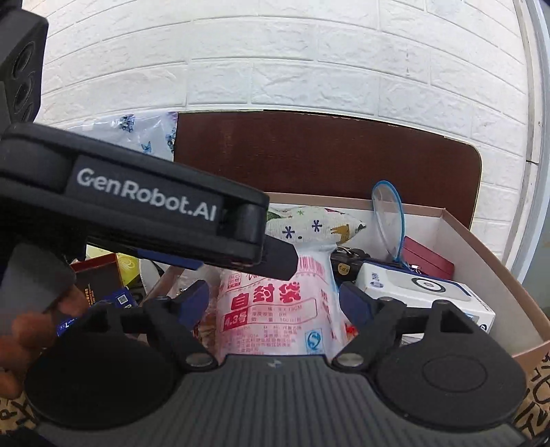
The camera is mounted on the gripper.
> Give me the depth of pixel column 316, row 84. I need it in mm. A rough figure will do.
about 342 millimetres
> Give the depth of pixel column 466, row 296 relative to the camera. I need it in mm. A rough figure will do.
about 161 millimetres
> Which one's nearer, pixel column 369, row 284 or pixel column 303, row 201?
pixel column 369, row 284
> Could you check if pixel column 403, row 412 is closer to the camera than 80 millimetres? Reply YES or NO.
YES
